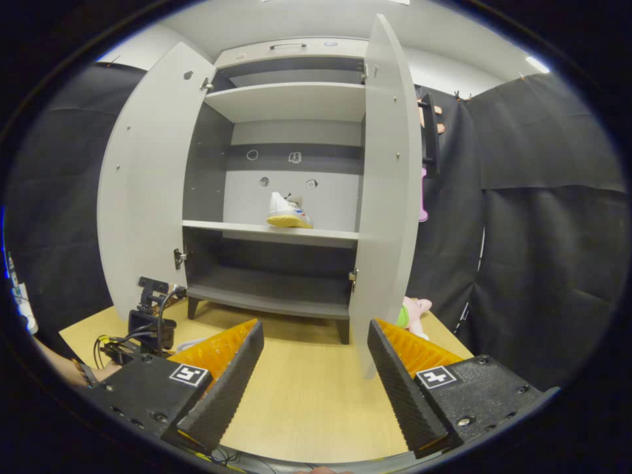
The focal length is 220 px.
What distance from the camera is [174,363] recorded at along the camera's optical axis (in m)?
0.063

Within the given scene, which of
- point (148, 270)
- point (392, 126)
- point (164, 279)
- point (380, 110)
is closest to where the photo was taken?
point (392, 126)

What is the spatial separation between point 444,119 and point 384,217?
3.630ft

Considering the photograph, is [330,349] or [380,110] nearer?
[380,110]

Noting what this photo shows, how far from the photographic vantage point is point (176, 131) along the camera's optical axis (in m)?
0.375

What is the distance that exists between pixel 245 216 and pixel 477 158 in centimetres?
122.5

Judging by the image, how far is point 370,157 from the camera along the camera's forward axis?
0.376 meters

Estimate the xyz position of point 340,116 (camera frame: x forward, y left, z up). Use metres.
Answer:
(0.617, -0.084, 0.478)

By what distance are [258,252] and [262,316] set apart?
0.256 m

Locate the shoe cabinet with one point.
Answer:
(281, 197)

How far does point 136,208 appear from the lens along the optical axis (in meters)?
0.310

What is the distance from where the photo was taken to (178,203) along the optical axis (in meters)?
0.455

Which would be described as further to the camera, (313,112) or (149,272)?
(313,112)

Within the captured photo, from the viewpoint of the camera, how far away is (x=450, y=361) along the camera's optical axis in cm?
6.9

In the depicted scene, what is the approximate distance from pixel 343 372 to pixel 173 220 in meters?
0.583

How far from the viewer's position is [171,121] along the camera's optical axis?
34.0cm

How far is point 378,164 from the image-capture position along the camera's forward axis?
1.037 ft

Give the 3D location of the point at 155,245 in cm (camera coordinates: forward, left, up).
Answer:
(38.0, 36.9, -1.9)
